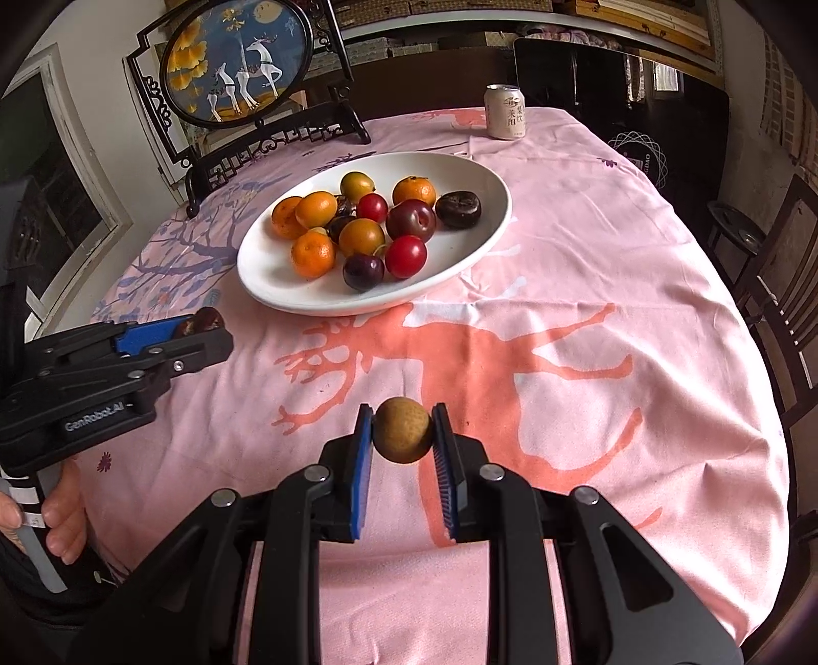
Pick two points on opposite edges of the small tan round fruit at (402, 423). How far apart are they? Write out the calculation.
Real size ≈ 2.5 cm
Endpoints: (402, 396), (402, 464)
Size in pixels = 464 - 396 = 68 px
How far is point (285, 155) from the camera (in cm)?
56.0
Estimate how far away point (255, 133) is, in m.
0.48
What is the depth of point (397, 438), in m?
0.10
